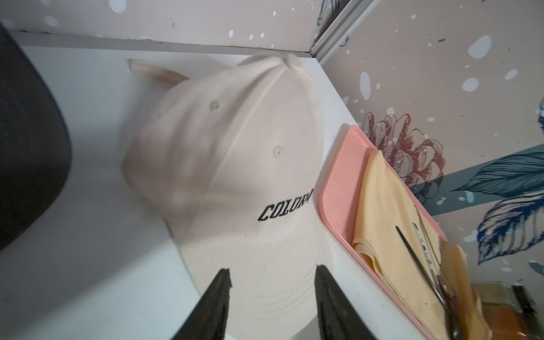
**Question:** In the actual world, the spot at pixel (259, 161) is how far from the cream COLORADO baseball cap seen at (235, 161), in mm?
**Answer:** 17 millimeters.

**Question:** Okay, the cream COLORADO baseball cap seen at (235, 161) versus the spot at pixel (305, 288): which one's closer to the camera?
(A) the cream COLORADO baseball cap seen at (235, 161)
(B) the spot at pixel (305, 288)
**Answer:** A

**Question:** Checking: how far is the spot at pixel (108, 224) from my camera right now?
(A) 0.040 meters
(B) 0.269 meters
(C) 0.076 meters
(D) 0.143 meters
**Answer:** D

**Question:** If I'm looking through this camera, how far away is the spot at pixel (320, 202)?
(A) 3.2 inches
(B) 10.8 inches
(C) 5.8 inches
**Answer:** B

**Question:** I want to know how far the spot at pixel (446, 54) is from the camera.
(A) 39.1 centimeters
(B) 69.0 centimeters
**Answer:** A

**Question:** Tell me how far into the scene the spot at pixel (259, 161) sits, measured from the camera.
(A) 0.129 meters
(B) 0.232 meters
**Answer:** A

